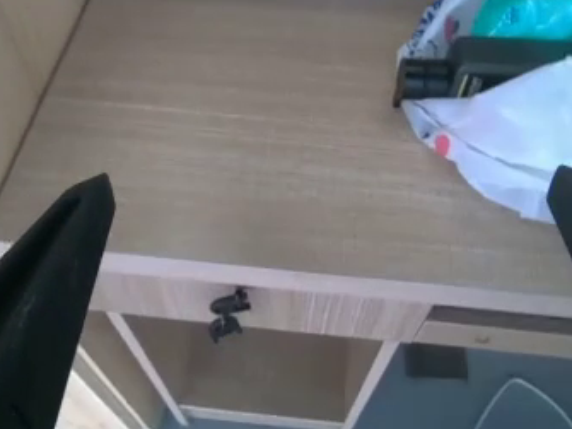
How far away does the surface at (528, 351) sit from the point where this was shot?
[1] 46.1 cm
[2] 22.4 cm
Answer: 1
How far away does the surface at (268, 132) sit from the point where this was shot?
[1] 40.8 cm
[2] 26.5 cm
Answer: 1
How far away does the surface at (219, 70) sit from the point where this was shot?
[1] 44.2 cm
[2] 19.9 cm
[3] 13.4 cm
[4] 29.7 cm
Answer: 1
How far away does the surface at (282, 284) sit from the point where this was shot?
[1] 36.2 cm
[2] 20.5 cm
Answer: 1
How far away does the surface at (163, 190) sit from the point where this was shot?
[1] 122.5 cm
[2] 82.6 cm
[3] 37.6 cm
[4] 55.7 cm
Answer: 3
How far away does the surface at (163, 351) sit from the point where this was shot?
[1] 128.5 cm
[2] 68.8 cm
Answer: 2
